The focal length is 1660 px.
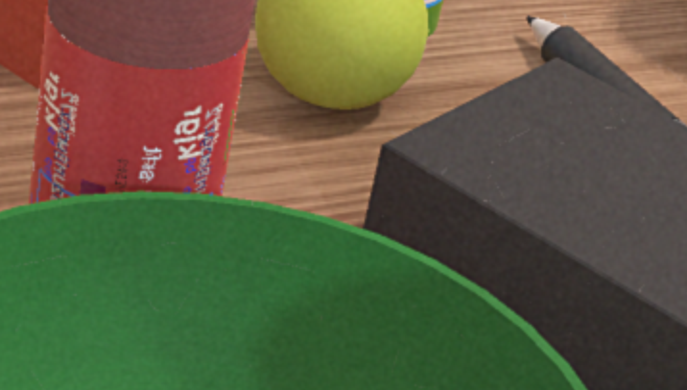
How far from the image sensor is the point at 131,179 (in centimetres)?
44.4

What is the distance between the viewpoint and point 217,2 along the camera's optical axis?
16.69 inches

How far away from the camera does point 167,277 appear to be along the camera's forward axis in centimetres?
43.0

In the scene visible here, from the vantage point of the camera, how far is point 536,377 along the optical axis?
0.400 m

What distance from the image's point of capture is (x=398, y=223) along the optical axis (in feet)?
1.686

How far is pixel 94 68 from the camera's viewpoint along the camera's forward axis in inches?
16.85

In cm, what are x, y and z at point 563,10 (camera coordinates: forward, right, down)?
(70.3, 9.4, -7.9)

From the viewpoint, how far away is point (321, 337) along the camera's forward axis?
0.433 m

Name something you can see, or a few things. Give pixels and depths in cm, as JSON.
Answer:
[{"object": "box", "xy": [672, 262], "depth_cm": 48.0}, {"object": "bottle", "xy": [148, 12], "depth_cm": 41.7}]

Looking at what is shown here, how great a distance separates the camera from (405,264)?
422mm
